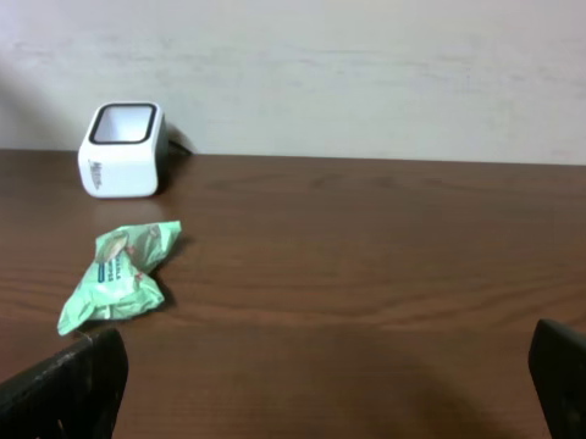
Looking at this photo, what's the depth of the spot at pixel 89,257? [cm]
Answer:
Roughly 40.2 cm
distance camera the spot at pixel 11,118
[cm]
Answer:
Roughly 61.4 cm
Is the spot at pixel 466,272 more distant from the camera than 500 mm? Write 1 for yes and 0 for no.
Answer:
0
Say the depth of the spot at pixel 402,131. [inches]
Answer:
Roughly 22.9 in
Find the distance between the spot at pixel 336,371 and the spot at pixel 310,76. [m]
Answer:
Roughly 0.409 m
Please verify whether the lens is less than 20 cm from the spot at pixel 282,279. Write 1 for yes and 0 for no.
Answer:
0
